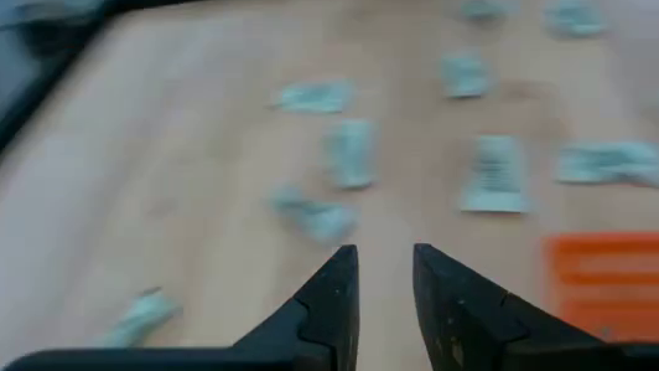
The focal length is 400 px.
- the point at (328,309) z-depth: 6.9 centimeters
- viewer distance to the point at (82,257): 29.8 centimeters
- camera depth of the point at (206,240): 28.1 centimeters
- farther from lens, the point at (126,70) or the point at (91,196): the point at (126,70)
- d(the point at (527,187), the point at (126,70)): 42.3 centimeters
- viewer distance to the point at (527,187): 24.8 centimeters
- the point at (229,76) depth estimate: 39.8 centimeters
